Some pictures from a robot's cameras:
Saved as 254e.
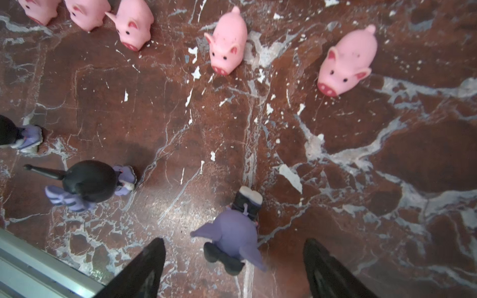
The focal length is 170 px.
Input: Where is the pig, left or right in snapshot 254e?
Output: right
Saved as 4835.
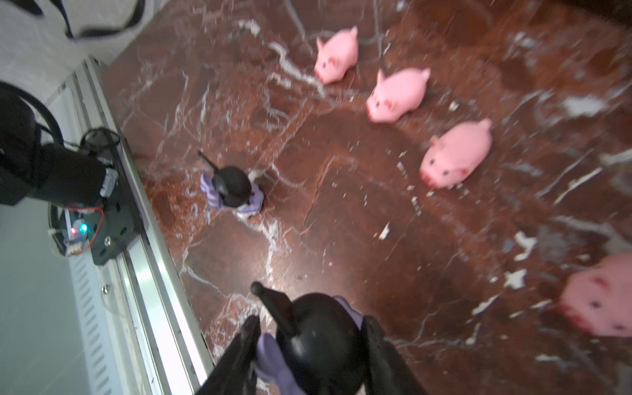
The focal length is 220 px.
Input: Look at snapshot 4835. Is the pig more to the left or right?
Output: right
